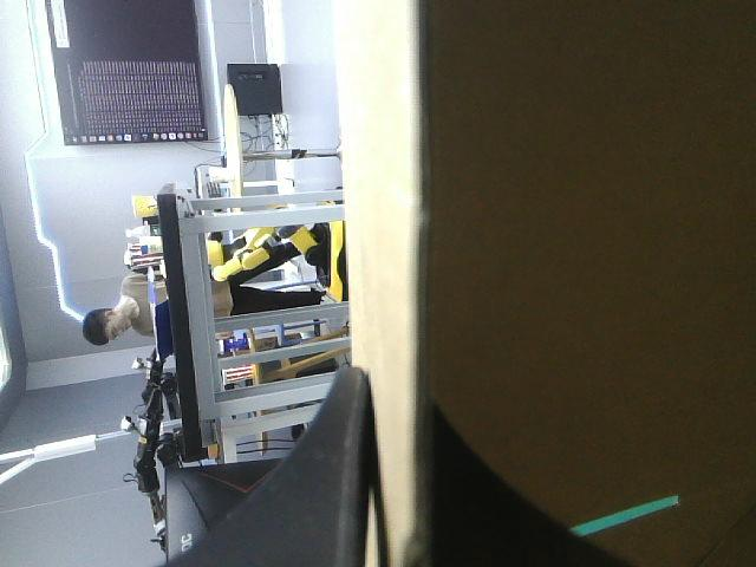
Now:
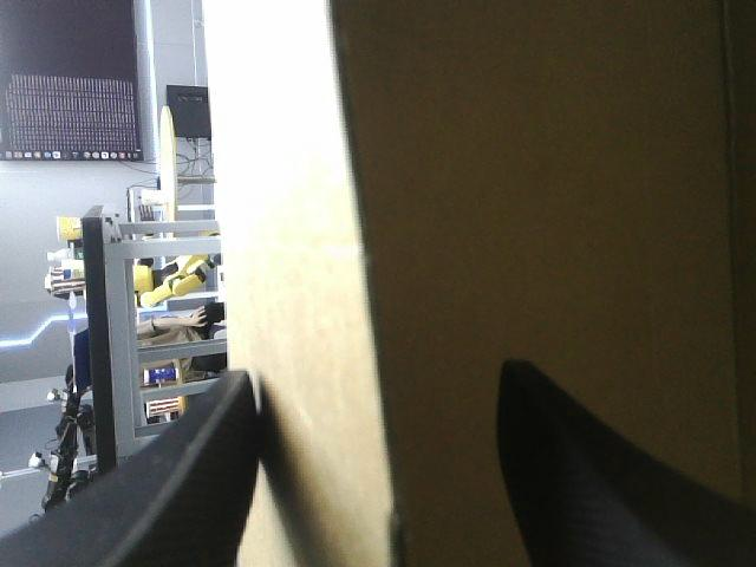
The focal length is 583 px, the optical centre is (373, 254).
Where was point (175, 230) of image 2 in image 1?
[242, 206]
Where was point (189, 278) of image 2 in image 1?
[257, 251]
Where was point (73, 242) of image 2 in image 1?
[148, 220]
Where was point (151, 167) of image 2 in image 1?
[216, 145]
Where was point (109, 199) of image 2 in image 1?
[177, 178]
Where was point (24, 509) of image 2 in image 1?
[118, 469]
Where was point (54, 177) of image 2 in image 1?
[126, 159]
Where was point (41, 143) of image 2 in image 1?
[113, 127]
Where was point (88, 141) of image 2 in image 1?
[155, 123]
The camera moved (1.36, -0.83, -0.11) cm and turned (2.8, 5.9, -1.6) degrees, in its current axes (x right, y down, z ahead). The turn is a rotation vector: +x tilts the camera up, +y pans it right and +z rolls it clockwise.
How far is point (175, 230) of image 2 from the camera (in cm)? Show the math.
Match in image 1: (242, 206)
Lens distortion: small
Corrected for the turn = (242, 206) rotated by (-2.8, -5.9, 1.6) degrees = (179, 229)
Shift in x = 179 − 175 = 4 px, too small to triangulate
Estimated depth ≈ 204.1 cm
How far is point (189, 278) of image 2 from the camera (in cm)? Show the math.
Match in image 1: (257, 251)
Lens distortion: small
Corrected for the turn = (257, 251) rotated by (-2.8, -5.9, 1.6) degrees = (193, 276)
Shift in x = 193 − 189 = 4 px, too small to triangulate
Estimated depth ≈ 405.2 cm
